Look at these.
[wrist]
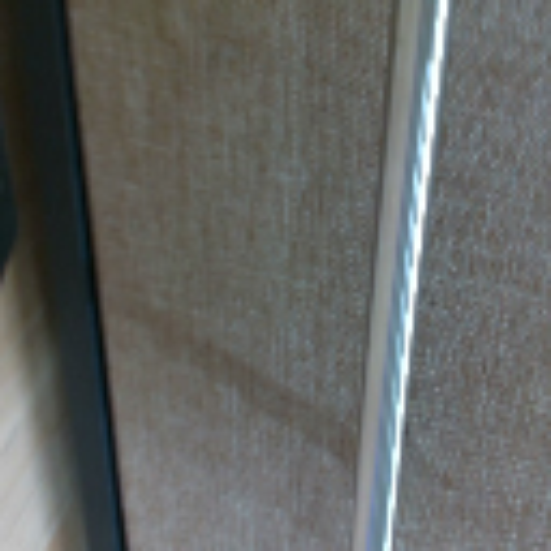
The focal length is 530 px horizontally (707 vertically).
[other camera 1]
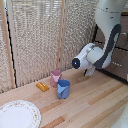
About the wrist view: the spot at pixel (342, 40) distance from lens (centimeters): 13.8
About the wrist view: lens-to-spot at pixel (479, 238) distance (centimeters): 14.0
